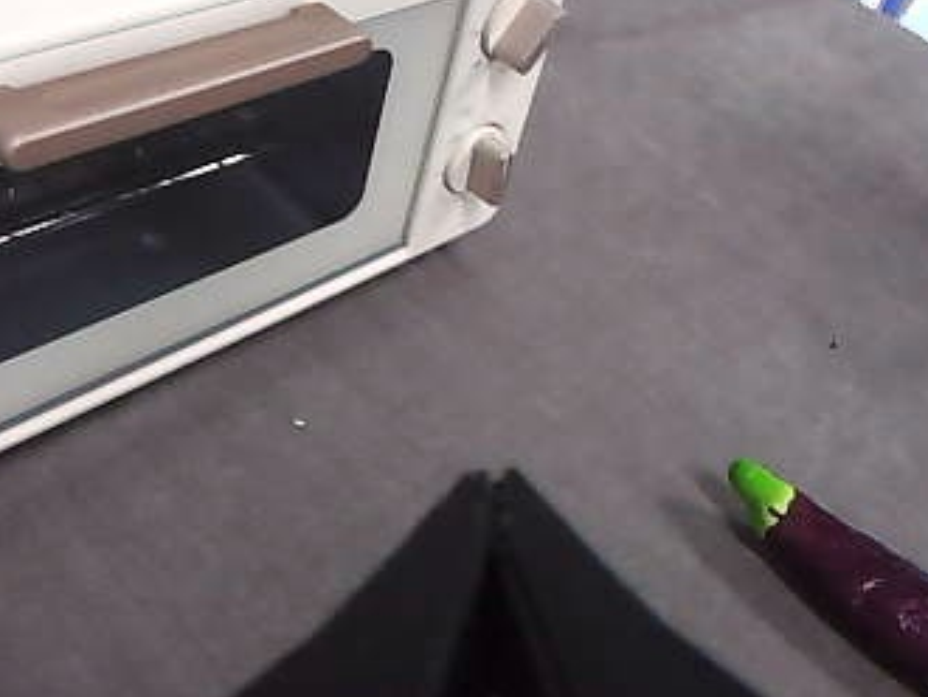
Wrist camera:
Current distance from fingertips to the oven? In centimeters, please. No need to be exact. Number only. 29
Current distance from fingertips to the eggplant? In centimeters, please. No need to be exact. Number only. 44
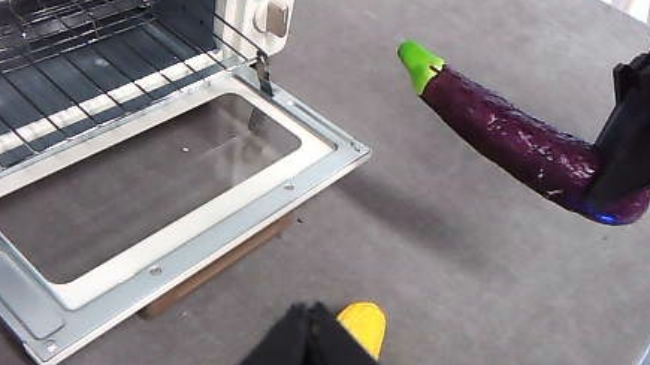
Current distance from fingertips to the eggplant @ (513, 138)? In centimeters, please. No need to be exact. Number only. 30
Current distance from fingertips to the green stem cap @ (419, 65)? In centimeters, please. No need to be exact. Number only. 34
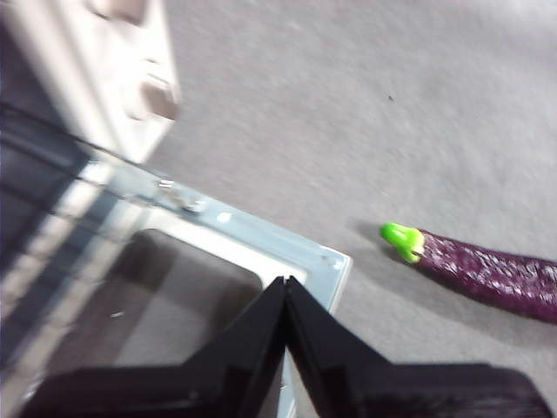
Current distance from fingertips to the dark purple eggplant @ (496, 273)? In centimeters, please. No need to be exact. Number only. 21
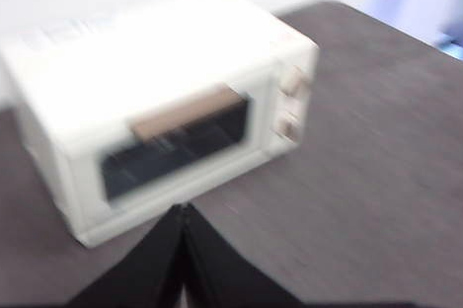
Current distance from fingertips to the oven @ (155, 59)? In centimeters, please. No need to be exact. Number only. 45
